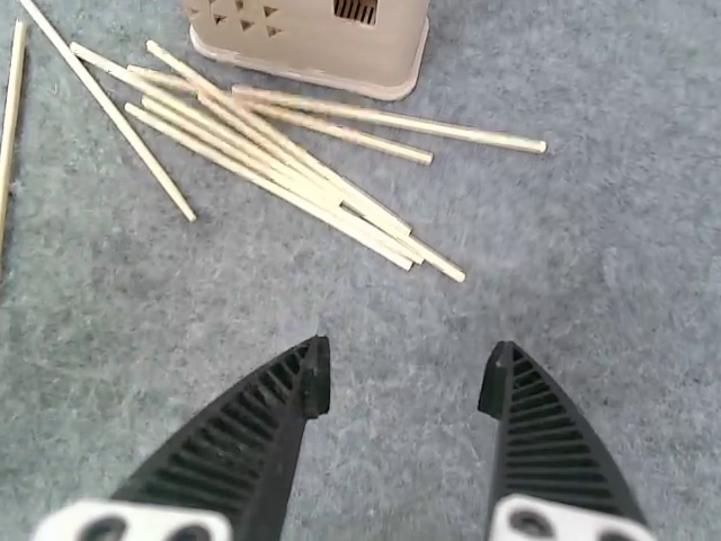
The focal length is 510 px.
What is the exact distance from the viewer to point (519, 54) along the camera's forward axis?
33.3 centimetres

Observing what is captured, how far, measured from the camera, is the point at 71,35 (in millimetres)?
314

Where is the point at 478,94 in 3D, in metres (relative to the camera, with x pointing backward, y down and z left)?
(-0.324, -0.113, -0.068)

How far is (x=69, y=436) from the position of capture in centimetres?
25.8

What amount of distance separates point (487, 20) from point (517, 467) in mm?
324

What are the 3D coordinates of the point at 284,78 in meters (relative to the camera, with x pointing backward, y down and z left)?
(-0.318, -0.120, 0.055)

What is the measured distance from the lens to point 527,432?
0.315ft

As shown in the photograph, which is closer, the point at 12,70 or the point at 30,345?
the point at 30,345

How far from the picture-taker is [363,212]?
297 mm

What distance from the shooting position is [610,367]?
285 millimetres

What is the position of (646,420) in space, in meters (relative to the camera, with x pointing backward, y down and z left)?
(-0.280, 0.082, -0.150)

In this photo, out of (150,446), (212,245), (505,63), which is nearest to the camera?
(150,446)

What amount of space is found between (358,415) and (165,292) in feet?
0.410

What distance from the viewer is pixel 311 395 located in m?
0.120

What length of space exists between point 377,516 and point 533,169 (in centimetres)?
21.7

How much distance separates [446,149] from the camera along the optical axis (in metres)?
0.313

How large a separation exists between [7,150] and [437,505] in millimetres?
309

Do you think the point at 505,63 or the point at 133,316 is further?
the point at 505,63

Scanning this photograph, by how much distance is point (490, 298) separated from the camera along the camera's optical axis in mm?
290

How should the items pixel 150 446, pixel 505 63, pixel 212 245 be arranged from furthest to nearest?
pixel 505 63 > pixel 212 245 > pixel 150 446

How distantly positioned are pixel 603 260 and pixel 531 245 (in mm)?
43

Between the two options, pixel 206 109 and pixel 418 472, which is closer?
pixel 418 472

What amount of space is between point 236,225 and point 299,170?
5.0cm
